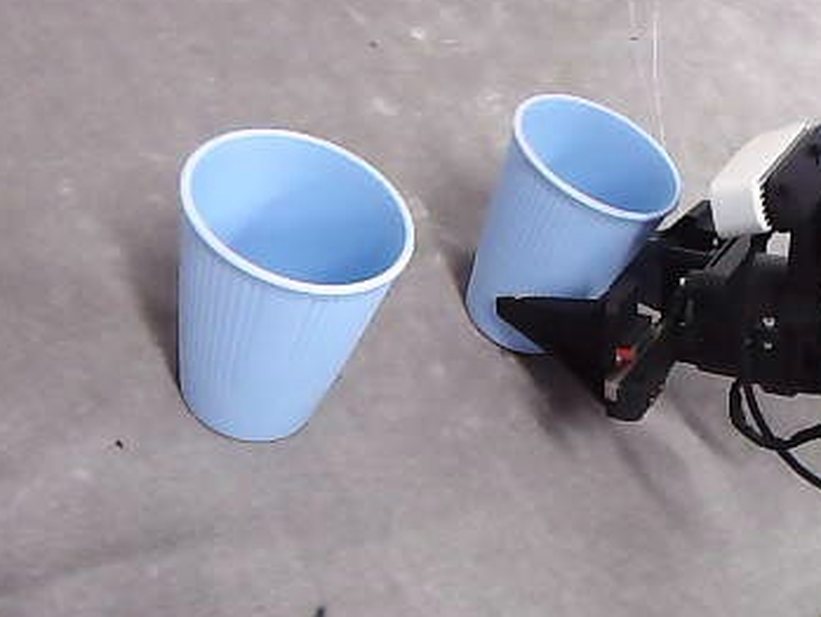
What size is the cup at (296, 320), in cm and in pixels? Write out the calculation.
Real size ≈ 11.8 cm
Opposite edges: (296, 133), (296, 429)
Apparent size = 429 - 133 = 296 px
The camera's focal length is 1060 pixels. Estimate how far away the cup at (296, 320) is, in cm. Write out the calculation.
Distance = focal length * real size / apparent size = 1060 * 11.8 / 296 = 42.3 cm
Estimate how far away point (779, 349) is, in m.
0.432
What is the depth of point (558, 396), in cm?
53.4
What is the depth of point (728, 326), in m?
0.432
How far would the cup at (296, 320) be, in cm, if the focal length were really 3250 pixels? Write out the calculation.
Distance = focal length * real size / apparent size = 3250 * 11.8 / 296 = 129.6 cm
